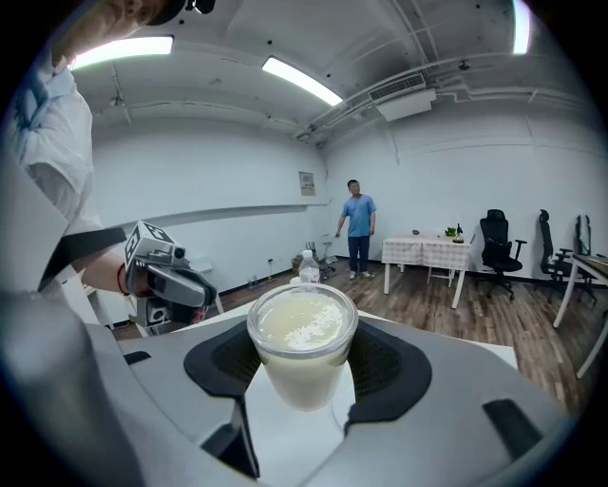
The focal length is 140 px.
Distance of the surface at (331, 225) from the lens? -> 3742 millimetres
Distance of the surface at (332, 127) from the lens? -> 2791 millimetres
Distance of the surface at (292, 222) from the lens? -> 3030 millimetres
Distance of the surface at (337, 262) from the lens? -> 3415 millimetres
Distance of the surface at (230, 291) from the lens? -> 2332 millimetres
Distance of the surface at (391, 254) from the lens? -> 1624 millimetres
